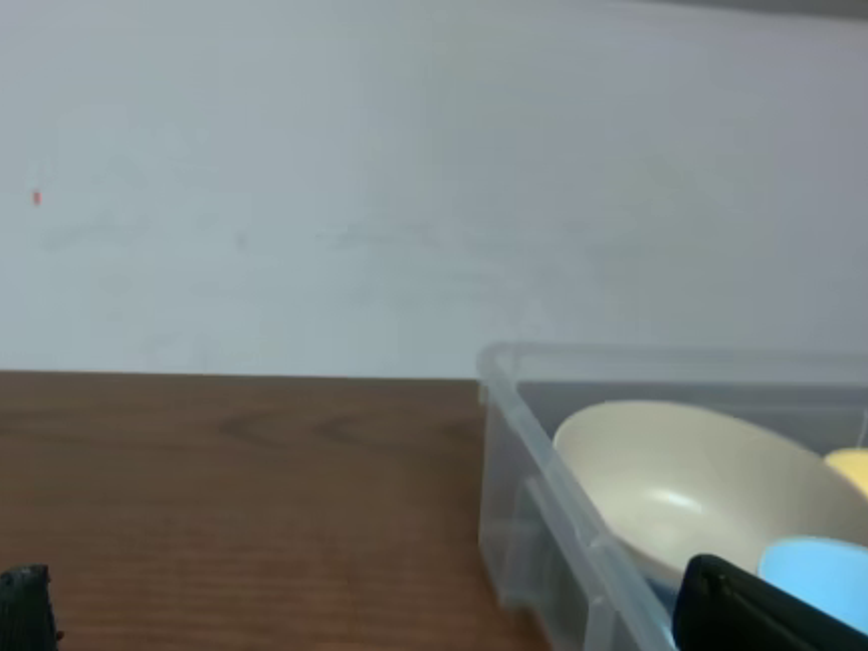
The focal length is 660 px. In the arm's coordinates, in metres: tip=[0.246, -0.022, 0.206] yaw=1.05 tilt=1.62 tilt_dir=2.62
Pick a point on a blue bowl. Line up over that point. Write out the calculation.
Blue bowl: pixel (854, 583)
Spot straight below the gripper: below the picture
Error right in the picture: about 0.206 m
Error up in the picture: about 0.122 m
Picture right, in the arm's axes = (cos(yaw), sin(yaw)) = (cos(1.05), sin(1.05)) = (0.498, 0.867)
Picture up, in the arm's axes = (-sin(yaw), cos(yaw)) = (-0.867, 0.498)
Move = error right * picture right + error up * picture up = 0.206 * (0.498, 0.867) + 0.122 * (-0.867, 0.498) = (-0.003, 0.239) m
New position = tip + move = (0.246, -0.022) + (-0.003, 0.239) = (0.243, 0.217) m
Distance to move = sqrt((-0.003)^2 + 0.239^2) = 0.239 m
Already lined up (within 0.02 m)? 0.239 >= 0.02, so no
